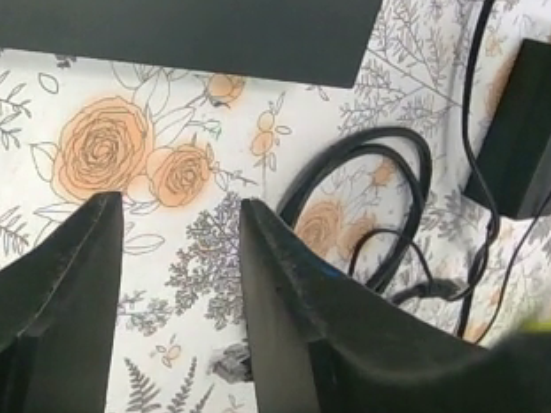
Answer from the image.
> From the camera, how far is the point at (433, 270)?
19 inches
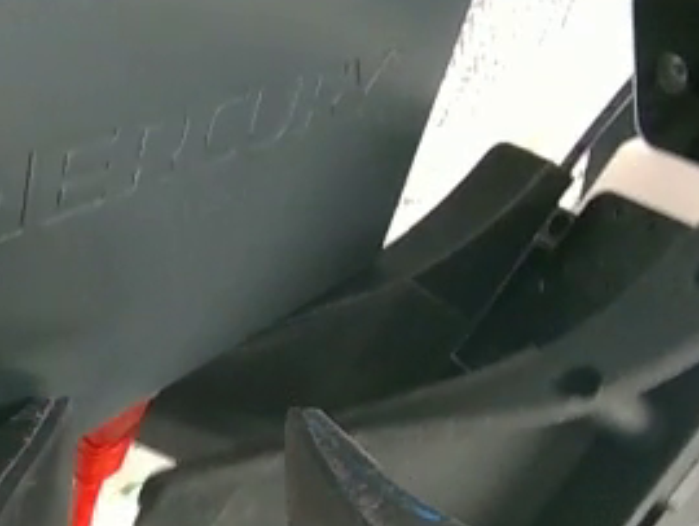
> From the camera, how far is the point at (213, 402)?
8 inches
